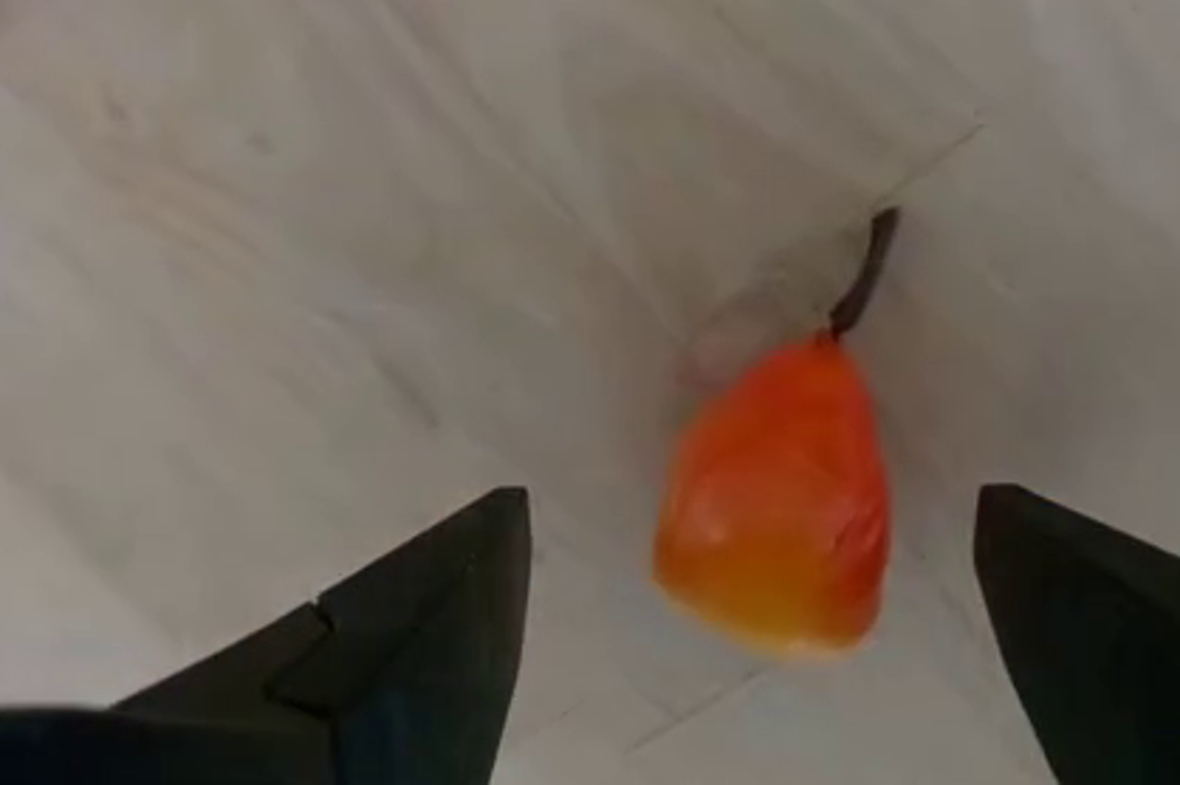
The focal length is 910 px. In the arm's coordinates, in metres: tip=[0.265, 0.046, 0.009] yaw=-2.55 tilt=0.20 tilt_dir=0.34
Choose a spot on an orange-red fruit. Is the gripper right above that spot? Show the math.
Orange-red fruit: pixel (774, 532)
Going straight down, the gripper lands at: (750, 519)
Error right in the picture ~ 0.004 m
Error up in the picture ~ 0.004 m
Picture right, in the arm's axes = (cos(yaw), sin(yaw)) = (cos(-2.55), sin(-2.55)) = (-0.830, -0.558)
Picture up, in the arm's axes = (-sin(yaw), cos(yaw)) = (0.558, -0.830)
Move = error right * picture right + error up * picture up = 0.004 * (-0.830, -0.558) + 0.004 * (0.558, -0.830) = (-0.001, -0.006) m
Target = tip + move = (0.265, 0.046) + (-0.001, -0.006) = (0.264, 0.040) m
Distance to move = sqrt((-0.001)**2 + (-0.006)**2) = 0.006 m
Lined up (within 0.02 m)? 0.006 < 0.02, so yes
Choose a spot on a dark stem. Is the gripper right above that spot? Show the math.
Dark stem: pixel (848, 309)
Going straight down, the gripper lands at: (750, 519)
Error right in the picture ~ 0.010 m
Error up in the picture ~ 0.024 m
Picture right, in the arm's axes = (cos(yaw), sin(yaw)) = (cos(-2.55), sin(-2.55)) = (-0.830, -0.558)
Picture up, in the arm's axes = (-sin(yaw), cos(yaw)) = (0.558, -0.830)
Move = error right * picture right + error up * picture up = 0.010 * (-0.830, -0.558) + 0.024 * (0.558, -0.830) = (0.005, -0.026) m
Target = tip + move = (0.265, 0.046) + (0.005, -0.026) = (0.270, 0.020) m
Distance to move = sqrt(0.005**2 + (-0.026)**2) = 0.026 m
Lined up (within 0.02 m)? 0.026 >= 0.02, so no
